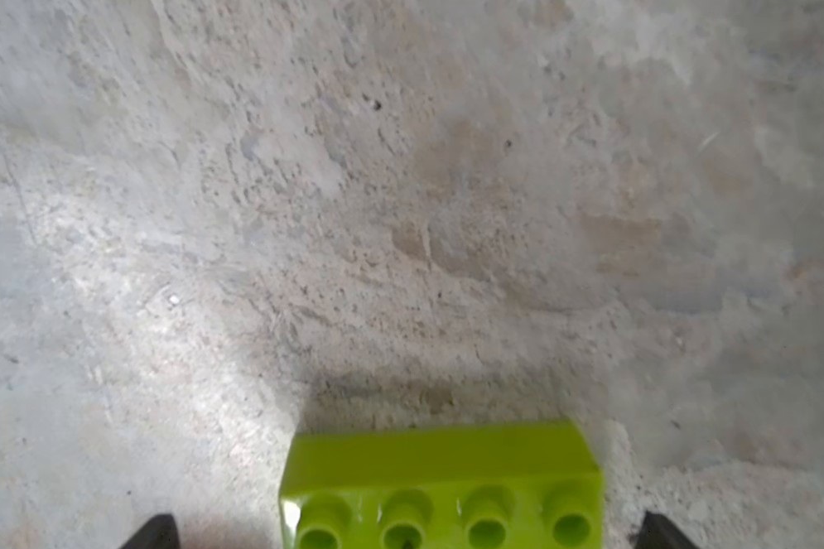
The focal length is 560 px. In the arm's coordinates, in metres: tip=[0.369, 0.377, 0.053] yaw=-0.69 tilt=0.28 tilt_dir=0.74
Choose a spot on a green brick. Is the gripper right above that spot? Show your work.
Green brick: pixel (447, 525)
Going straight down, the gripper lands at: (400, 485)
Offset right in the image ≈ 0.009 m
Offset up in the image ≈ -0.008 m
Image right, in the arm's axes = (cos(yaw), sin(yaw)) = (cos(-0.69), sin(-0.69)) = (0.771, -0.637)
Image up, in the arm's axes = (-sin(yaw), cos(yaw)) = (0.637, 0.771)
Move = offset right · image right + offset up · image up = 0.009 · (0.771, -0.637) + (-0.008) · (0.637, 0.771) = (0.002, -0.012) m
New position = tip + move = (0.369, 0.377) + (0.002, -0.012) = (0.371, 0.365) m
Distance to move = √(0.002² + (-0.012)²) = 0.012 m
Lined up (within 0.02 m)? 0.012 < 0.02, so yes
